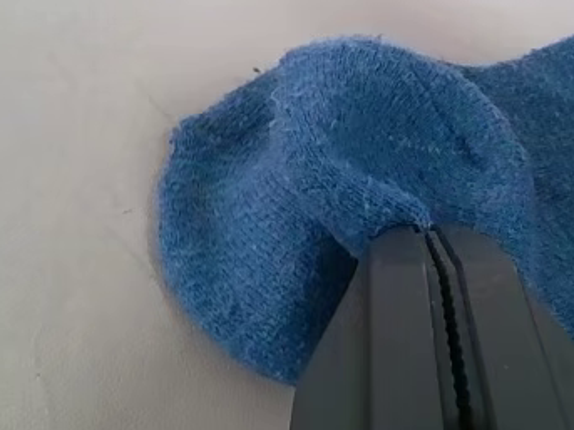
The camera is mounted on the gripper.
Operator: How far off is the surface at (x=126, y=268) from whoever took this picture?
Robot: 11.2 cm
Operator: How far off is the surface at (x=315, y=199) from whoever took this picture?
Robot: 10.1 cm
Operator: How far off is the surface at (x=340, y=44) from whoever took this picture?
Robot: 11.4 cm
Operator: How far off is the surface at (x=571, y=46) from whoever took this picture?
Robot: 16.7 cm
